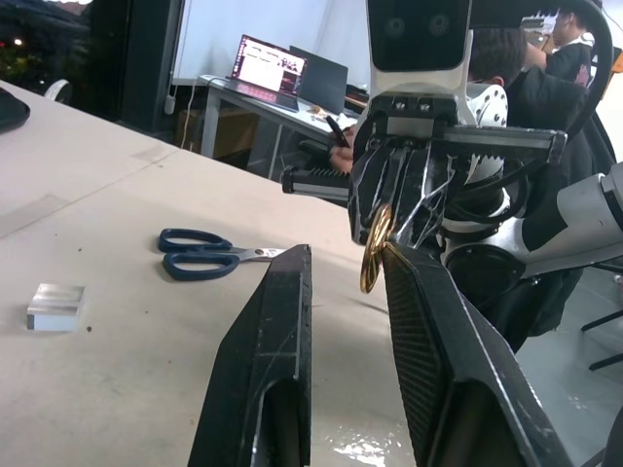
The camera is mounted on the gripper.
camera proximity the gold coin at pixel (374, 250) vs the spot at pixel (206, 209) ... gold coin at pixel (374, 250)
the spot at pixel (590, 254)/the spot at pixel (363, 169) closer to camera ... spot at pixel (363, 169)
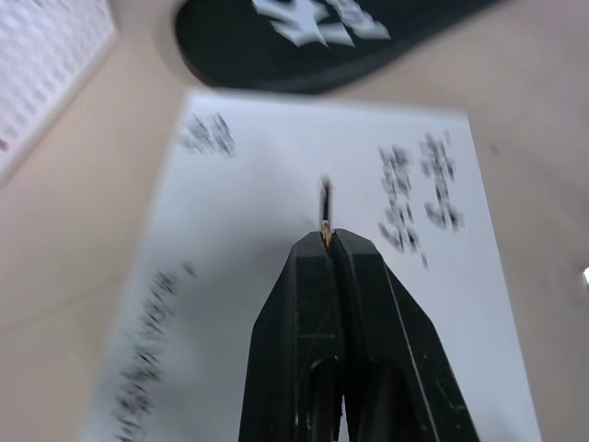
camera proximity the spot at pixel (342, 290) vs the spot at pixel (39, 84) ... spot at pixel (342, 290)
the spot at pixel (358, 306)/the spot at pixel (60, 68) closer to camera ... spot at pixel (358, 306)
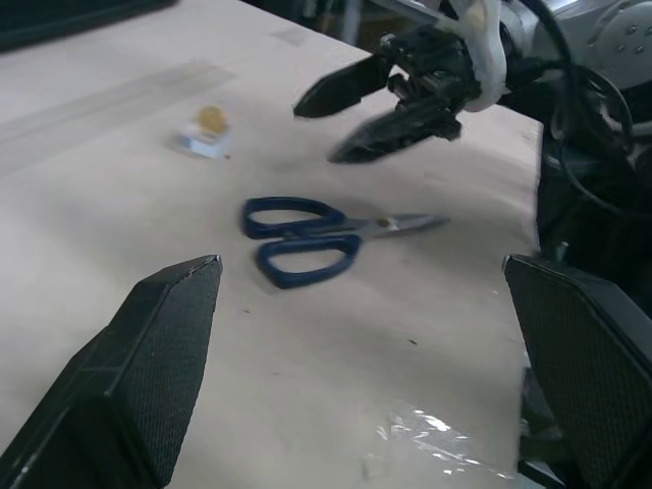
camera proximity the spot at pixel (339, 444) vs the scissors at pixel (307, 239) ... spot at pixel (339, 444)
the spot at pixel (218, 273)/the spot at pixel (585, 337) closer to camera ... spot at pixel (585, 337)
